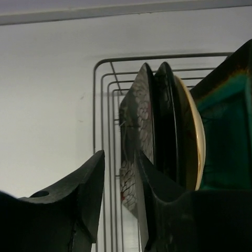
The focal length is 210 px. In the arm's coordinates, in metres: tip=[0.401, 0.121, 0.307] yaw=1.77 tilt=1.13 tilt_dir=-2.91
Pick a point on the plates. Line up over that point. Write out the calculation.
Plates: pixel (188, 136)
Where the gripper would land: (134, 171)
Offset right in the picture: about 0.068 m
Offset up in the picture: about 0.028 m
Picture right, in the arm's axes = (cos(yaw), sin(yaw)) = (cos(1.77), sin(1.77)) = (-0.198, 0.980)
Picture up, in the arm's axes = (-sin(yaw), cos(yaw)) = (-0.980, -0.198)
Move = offset right * picture right + offset up * picture up = 0.068 * (-0.198, 0.980) + 0.028 * (-0.980, -0.198) = (-0.041, 0.061) m
Goal = tip + move = (0.401, 0.121) + (-0.041, 0.061) = (0.360, 0.182) m
Length of the move = sqrt((-0.041)^2 + 0.061^2) = 0.073 m
Lined up before the move (within 0.02 m)? 0.073 >= 0.02, so no
